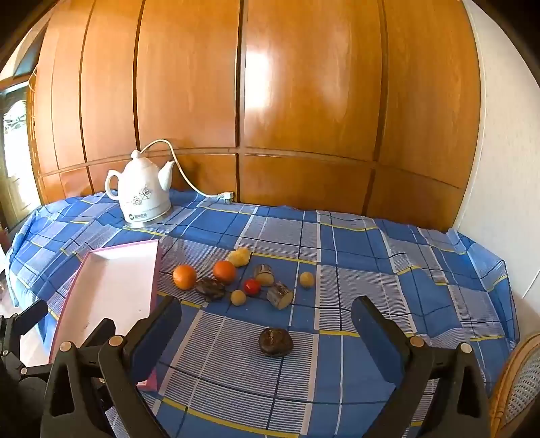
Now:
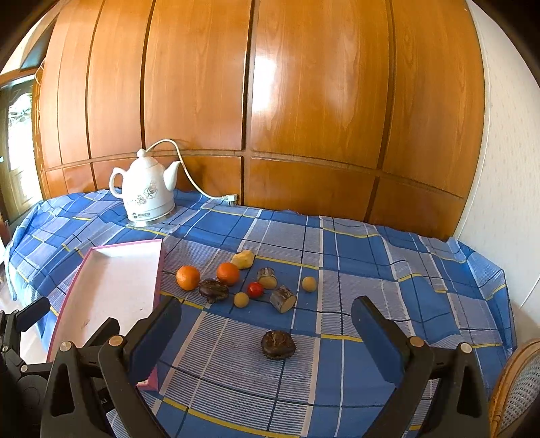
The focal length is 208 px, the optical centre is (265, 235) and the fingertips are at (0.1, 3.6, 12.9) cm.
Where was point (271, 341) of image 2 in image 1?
[268, 339]
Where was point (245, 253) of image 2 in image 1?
[241, 250]
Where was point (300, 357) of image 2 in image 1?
[298, 354]
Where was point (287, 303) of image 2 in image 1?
[284, 299]
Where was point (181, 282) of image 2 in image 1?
[177, 282]
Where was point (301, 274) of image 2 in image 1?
[298, 270]
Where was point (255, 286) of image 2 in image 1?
[251, 284]
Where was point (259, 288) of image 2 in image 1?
[255, 286]
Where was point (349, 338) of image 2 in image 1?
[348, 333]
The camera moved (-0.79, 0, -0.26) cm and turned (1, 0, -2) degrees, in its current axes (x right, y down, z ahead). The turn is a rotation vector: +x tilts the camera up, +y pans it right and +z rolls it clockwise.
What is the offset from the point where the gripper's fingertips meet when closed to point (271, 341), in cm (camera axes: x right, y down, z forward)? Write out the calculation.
Match in image 1: (268, 339)
Lens distortion: small
Corrected for the turn = (268, 339) rotated by (-1, 0, 2) degrees = (264, 344)
Disparity in x = 264 − 271 = -7 px, too small to triangulate
Depth by eye ≈ 24.1 cm
Right of the camera ≈ 0.7 cm
Down from the camera ≈ 13.6 cm
Offset = (right, down, depth) − fingertips = (0.7, 13.6, 24.1) − (0.1, 3.6, 12.9) = (0.6, 10.0, 11.2) cm
If I closed now, would that point be between the fingertips? no
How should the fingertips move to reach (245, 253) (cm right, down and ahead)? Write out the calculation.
Match in image 1: (241, 250)
Lens distortion: small
Corrected for the turn = (241, 250) rotated by (-1, 0, 2) degrees = (240, 253)
Disparity in x = 240 − 245 = -5 px, too small to triangulate
Depth by eye ≈ 39.2 cm
Right of the camera = (x − centre x) × depth ÷ focal length = (245 − 265) × 39.2 ÷ 208 = -3.8 cm
Down from the camera = (y − centre y) × depth ÷ focal length = (253 − 235) × 39.2 ÷ 208 = 3.4 cm
Offset = (right, down, depth) − fingertips = (-3.8, 3.4, 39.2) − (0.1, 3.6, 12.9) = (-3.9, -0.2, 26.3) cm
If I closed now, would that point be between the fingertips? no
